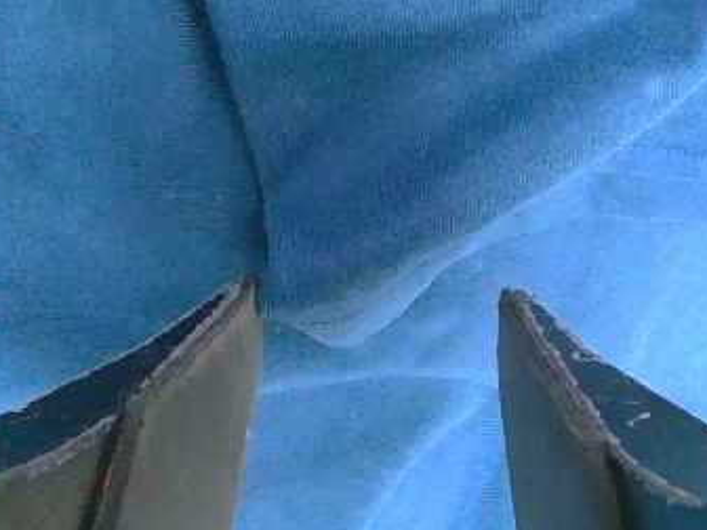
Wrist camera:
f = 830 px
Report the depth value at pixel (127, 417). Answer in centimeters. A rough figure will do. Write numbers in words. Nine centimetres.
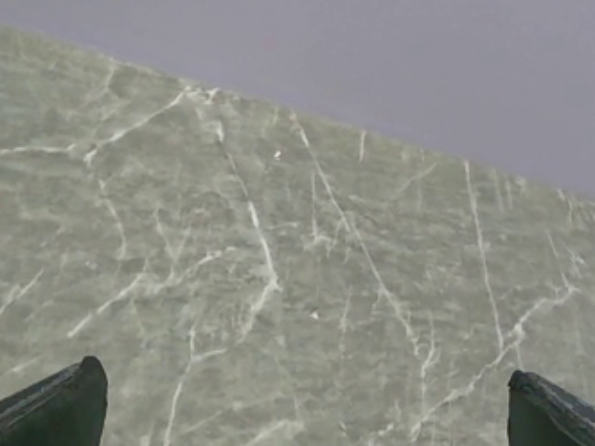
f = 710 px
Report the depth value at pixel (383, 247). Answer in centimeters. A rough figure will do. Write numbers in words. Sixty-eight centimetres.
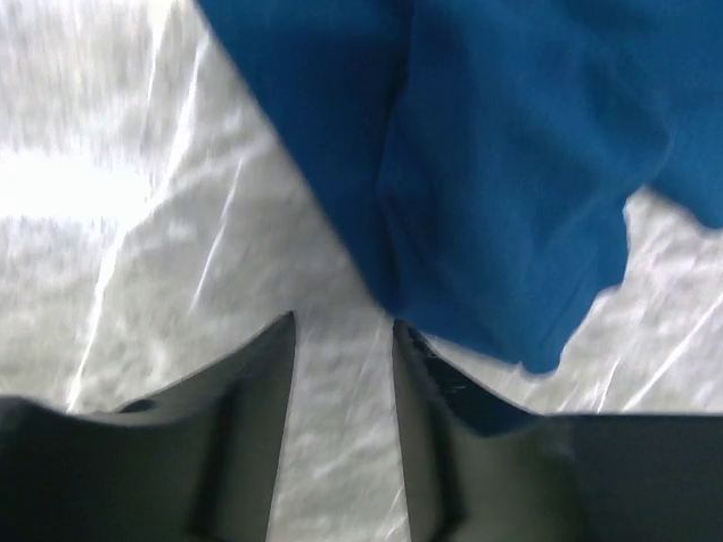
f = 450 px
Report the depth value at pixel (556, 218). Answer in centimeters. A rough figure will do. Write numbers in words. Fifteen centimetres.
